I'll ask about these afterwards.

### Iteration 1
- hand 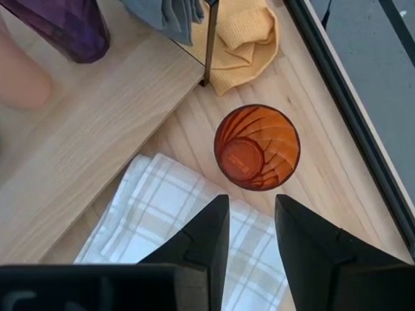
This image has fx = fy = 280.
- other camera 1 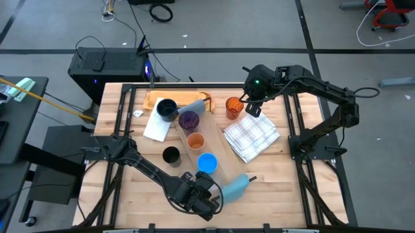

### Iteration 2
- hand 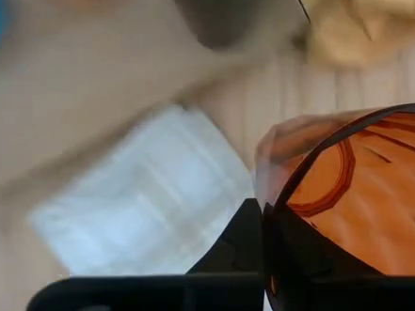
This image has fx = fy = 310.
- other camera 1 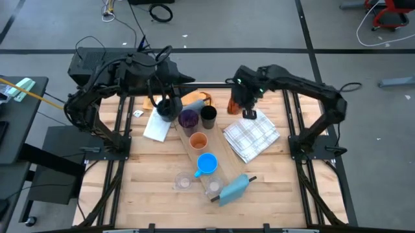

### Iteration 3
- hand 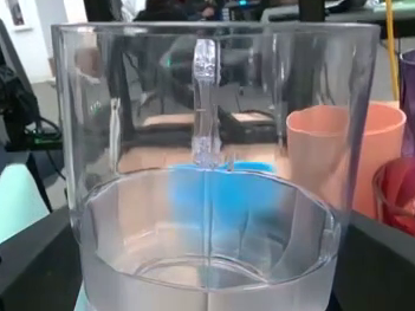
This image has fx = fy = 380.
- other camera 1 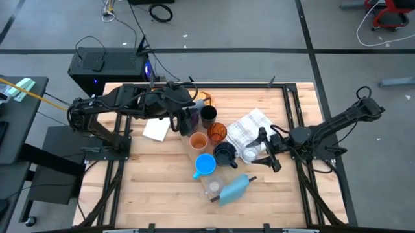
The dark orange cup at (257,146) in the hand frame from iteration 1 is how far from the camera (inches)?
About 15.3 inches.
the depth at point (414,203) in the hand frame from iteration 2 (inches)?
Depth: 5.1 inches.
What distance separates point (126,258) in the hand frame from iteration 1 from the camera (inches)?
I'd say 13.6 inches.
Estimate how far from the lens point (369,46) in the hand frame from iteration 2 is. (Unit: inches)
Point (369,46) in the hand frame from iteration 2 sits about 11.1 inches away.
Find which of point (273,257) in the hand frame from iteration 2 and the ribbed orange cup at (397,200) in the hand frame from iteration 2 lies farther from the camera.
My answer is the ribbed orange cup at (397,200) in the hand frame from iteration 2.
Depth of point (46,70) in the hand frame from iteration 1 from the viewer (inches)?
It's roughly 14.1 inches from the lens.
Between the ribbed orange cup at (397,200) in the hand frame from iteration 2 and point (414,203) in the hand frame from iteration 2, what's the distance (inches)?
About 0.3 inches.
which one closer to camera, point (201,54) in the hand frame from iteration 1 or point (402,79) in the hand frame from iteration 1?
Point (201,54) in the hand frame from iteration 1, by the look of it.
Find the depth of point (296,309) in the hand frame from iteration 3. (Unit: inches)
Maybe 3.3 inches.
